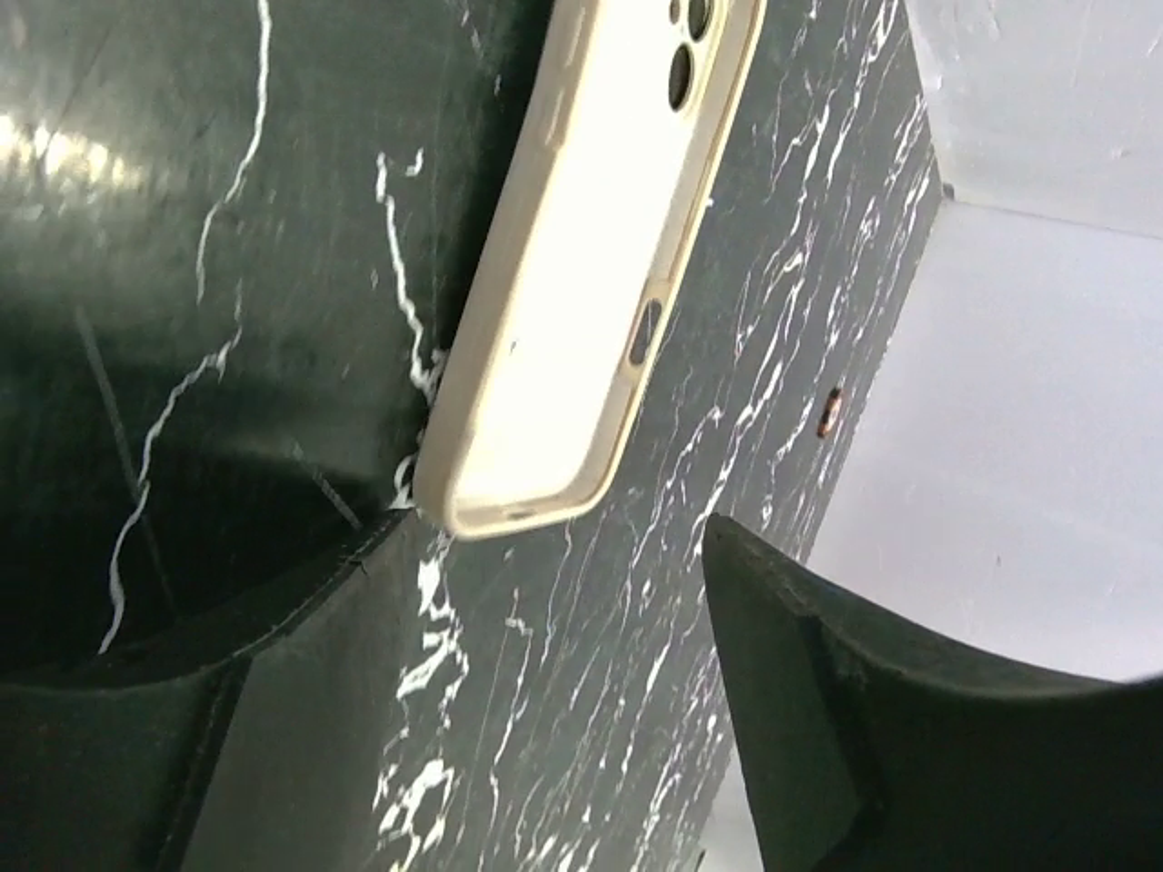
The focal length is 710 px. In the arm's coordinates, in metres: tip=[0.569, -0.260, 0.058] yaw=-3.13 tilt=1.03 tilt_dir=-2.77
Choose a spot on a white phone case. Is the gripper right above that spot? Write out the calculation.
White phone case: pixel (620, 149)
Spot straight below the gripper: (463, 488)
Gap right in the image ~ 0.060 m
Gap up in the image ~ 0.063 m
Image right, in the arm's axes = (cos(yaw), sin(yaw)) = (cos(-3.13), sin(-3.13)) = (-1.000, -0.012)
Image up, in the arm's axes = (-sin(yaw), cos(yaw)) = (0.012, -1.000)
Move = gap right * image right + gap up * image up = 0.060 * (-1.000, -0.012) + 0.063 * (0.012, -1.000) = (-0.059, -0.064) m
New position = tip + move = (0.569, -0.260) + (-0.059, -0.064) = (0.510, -0.324) m
Distance to move = sqrt((-0.059)**2 + (-0.064)**2) = 0.087 m
Lined up (within 0.02 m)? 0.087 >= 0.02, so no
